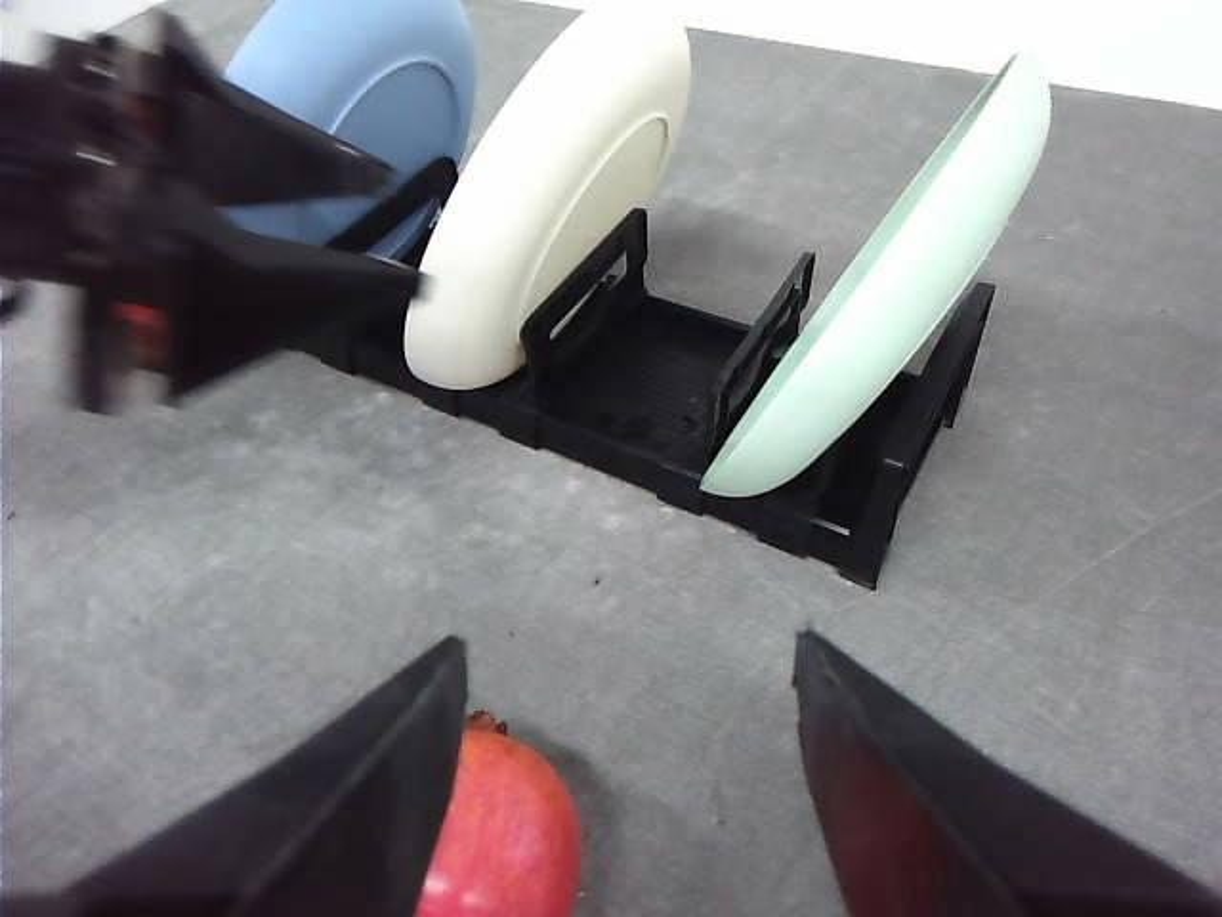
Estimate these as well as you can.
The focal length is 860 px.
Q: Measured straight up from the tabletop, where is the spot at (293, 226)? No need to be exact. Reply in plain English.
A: It's 4 inches up.
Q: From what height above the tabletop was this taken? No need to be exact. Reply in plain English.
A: The camera is at 13 inches.
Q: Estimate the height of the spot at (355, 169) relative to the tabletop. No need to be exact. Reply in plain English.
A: It's 6 inches up.
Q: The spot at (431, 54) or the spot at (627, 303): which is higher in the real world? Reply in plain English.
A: The spot at (431, 54) is higher.
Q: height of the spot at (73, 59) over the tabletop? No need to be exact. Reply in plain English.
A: It's 9 inches up.
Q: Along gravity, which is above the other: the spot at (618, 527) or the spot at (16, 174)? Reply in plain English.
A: It's the spot at (16, 174).
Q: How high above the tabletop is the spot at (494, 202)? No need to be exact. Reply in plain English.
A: Its height is 6 inches.
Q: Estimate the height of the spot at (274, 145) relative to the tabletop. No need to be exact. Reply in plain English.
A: Its height is 7 inches.
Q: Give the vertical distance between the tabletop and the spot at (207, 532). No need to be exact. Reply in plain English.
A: Its height is 0 inches.
